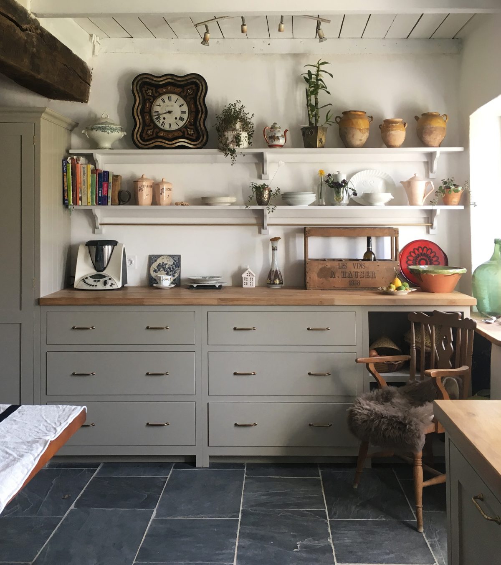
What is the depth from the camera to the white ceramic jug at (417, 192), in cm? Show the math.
Opposite edges: (413, 175), (424, 204)
Real size across the line of sight ≈ 18.6 cm
Apparent size = √((424 − 413)² + (204 − 175)²) = 31 px
Focal length ≈ 510 px
Depth = focal length × real size / apparent size = 510 × 18.6 / 31 = 306.0 cm
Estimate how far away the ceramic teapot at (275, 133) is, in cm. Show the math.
Opposite edges: (275, 122), (275, 148)
Real size across the line of sight ≈ 15.8 cm
Apparent size = 148 − 122 = 26 px
Depth = focal length × real size / apparent size = 510 × 15.8 / 26 = 309.9 cm
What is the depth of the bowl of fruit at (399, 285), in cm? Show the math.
Opposite edges: (381, 288), (416, 290)
Real size across the line of sight ≈ 19.5 cm
Apparent size = √((416 − 381)² + (290 − 288)²) = 35 px
Depth = focal length × real size / apparent size = 510 × 19.5 / 35 = 284.1 cm
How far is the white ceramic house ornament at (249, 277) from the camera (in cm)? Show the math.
Opposite edges: (248, 267), (248, 288)
Real size across the line of sight ≈ 13.3 cm
Apparent size = 288 − 267 = 21 px
Depth = focal length × real size / apparent size = 510 × 13.3 / 21 = 323.0 cm
